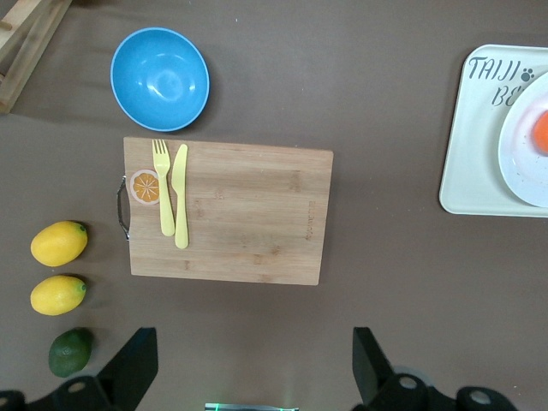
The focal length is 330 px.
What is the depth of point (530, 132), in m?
0.534
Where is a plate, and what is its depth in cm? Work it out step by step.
Pixel: (518, 163)
Edges: (523, 92), (523, 199)
Size in pixels = 199 − 92 = 107 px
Real size ≈ 17.7 cm
Depth = focal length × real size ÷ size in pixels = 330 × 17.7 ÷ 107 = 54.6 cm
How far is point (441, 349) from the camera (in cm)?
64.6
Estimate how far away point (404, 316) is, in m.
0.624
